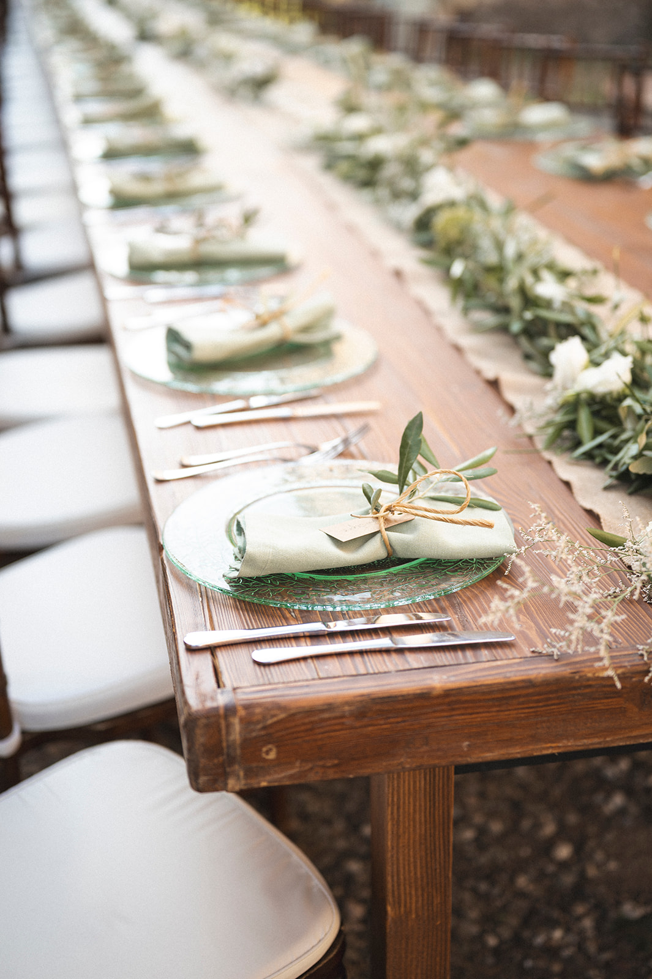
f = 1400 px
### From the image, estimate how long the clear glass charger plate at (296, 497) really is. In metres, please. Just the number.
0.27

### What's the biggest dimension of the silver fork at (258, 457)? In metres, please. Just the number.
0.22

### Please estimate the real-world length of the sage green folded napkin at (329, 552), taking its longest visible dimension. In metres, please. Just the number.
0.23

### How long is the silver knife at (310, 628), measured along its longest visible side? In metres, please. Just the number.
0.21

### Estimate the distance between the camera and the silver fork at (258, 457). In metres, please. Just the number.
1.39

